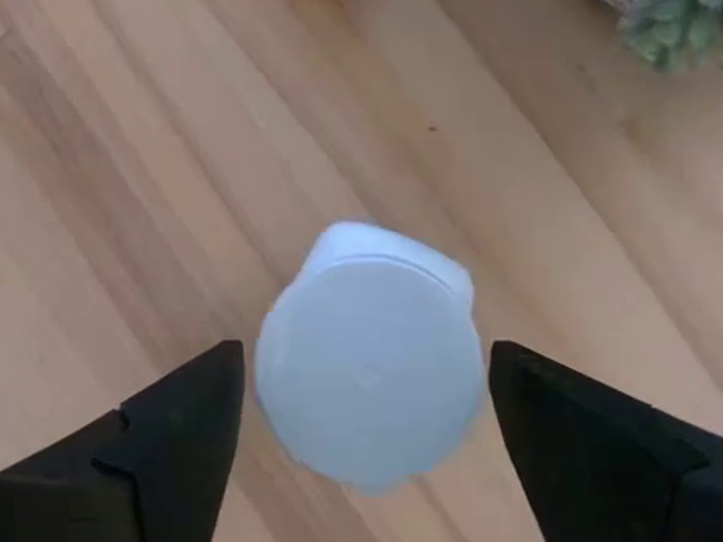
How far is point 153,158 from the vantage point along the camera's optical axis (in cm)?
17.2

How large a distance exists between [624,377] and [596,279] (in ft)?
0.107

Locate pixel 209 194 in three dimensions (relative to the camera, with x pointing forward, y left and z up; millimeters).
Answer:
(173, 50, 25)

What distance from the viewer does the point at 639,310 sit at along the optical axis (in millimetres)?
177

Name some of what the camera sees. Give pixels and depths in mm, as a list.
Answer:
- white bottle (372, 365): 99 mm

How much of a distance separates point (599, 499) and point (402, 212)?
0.114m

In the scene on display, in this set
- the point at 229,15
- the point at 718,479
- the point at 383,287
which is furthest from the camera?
the point at 229,15

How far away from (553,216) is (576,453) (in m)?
0.110

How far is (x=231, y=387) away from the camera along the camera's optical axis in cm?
9.1

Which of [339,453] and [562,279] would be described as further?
[562,279]

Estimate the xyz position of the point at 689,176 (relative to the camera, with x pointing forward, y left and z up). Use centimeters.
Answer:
(17.6, -10.3, 3.0)

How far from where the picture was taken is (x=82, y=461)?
0.189ft

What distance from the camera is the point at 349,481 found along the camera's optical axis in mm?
102

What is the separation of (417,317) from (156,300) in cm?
10.7

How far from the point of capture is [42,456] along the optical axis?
58 millimetres

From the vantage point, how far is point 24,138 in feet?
0.559

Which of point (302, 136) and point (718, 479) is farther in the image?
point (302, 136)

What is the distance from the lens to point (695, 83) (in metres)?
0.176
